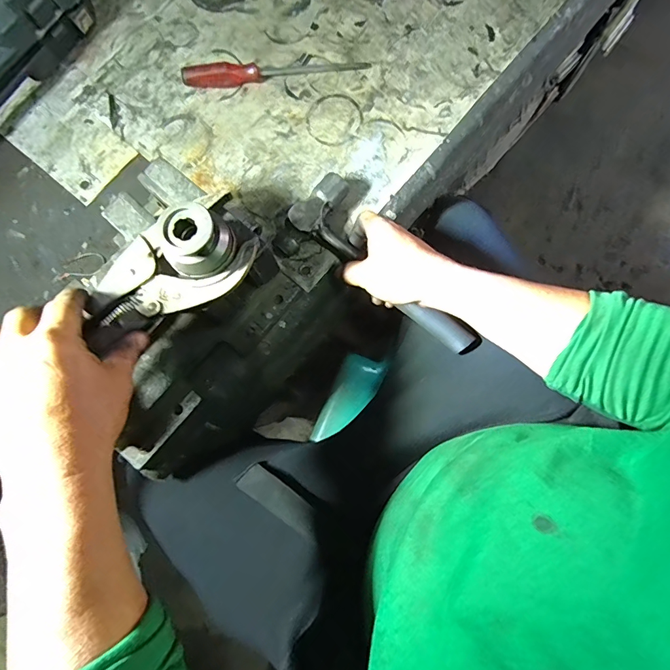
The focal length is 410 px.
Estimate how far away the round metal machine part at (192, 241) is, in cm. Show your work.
Edge pixels: (157, 242), (236, 242)
True size parallel to the image plane ≈ 6.6 cm
Size in pixels = 236 - 157 = 79 px
Depth = focal length × true size / size in pixels = 410 × 6.6 / 79 = 34.3 cm
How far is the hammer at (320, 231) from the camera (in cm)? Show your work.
Edge pixels: (298, 200), (481, 341)
True size parallel to the image plane ≈ 25.8 cm
Size in pixels = √((481 - 298)² + (341 - 200)²) = 231 px
Depth = focal length × true size / size in pixels = 410 × 25.8 / 231 = 45.8 cm
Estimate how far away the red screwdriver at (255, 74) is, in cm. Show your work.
Edge pixels: (180, 69), (366, 69)
True size parallel to the image plane ≈ 22.7 cm
Size in pixels = 366 - 180 = 186 px
Depth = focal length × true size / size in pixels = 410 × 22.7 / 186 = 50.0 cm
